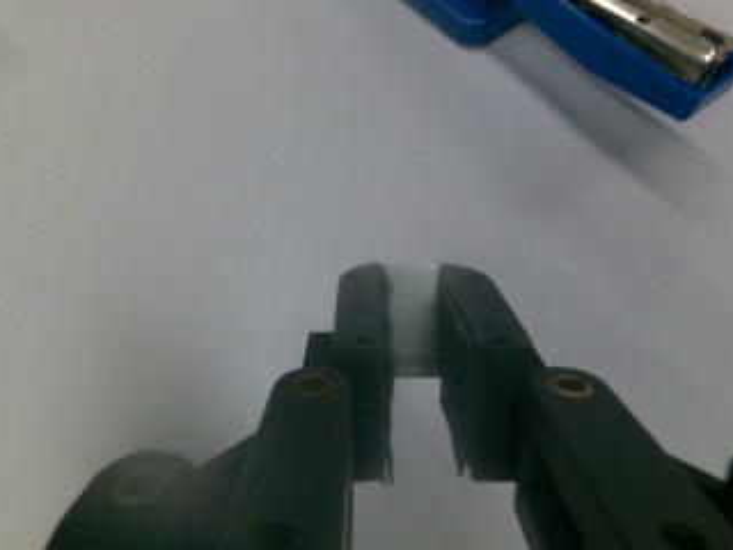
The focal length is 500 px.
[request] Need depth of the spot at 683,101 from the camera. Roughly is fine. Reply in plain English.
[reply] The spot at 683,101 appears at a camera distance of 15 cm.
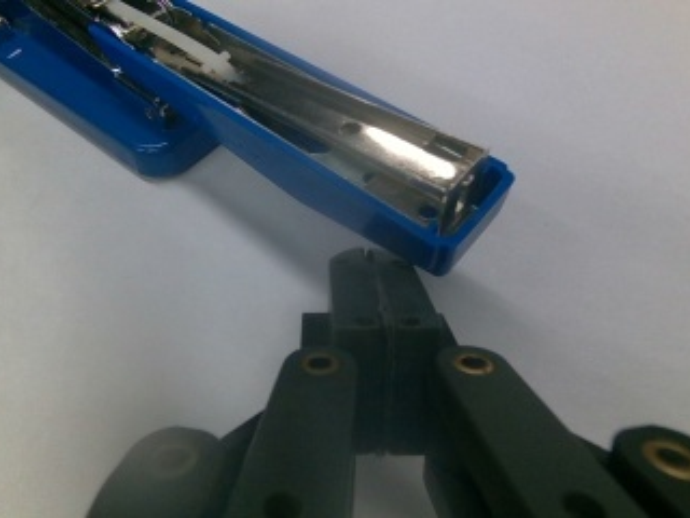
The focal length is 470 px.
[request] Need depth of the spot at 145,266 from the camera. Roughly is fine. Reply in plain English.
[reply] The spot at 145,266 appears at a camera distance of 12 cm.
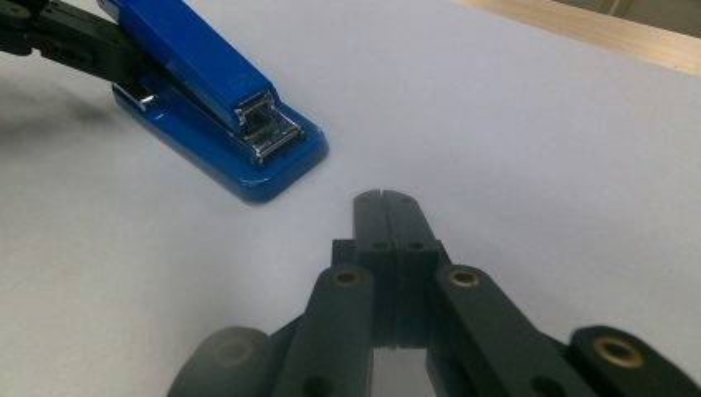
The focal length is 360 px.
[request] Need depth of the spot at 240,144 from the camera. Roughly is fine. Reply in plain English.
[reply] The spot at 240,144 appears at a camera distance of 16 cm.
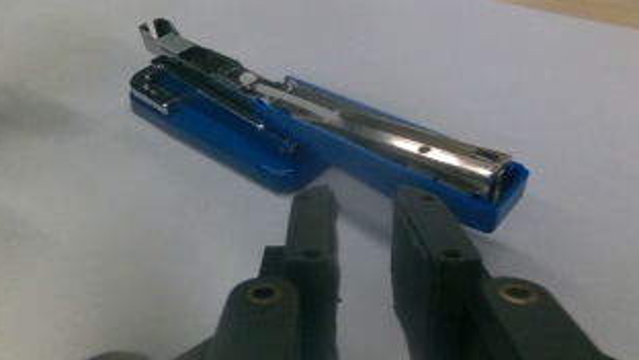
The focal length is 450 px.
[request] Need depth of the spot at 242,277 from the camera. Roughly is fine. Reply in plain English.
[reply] The spot at 242,277 appears at a camera distance of 16 cm.
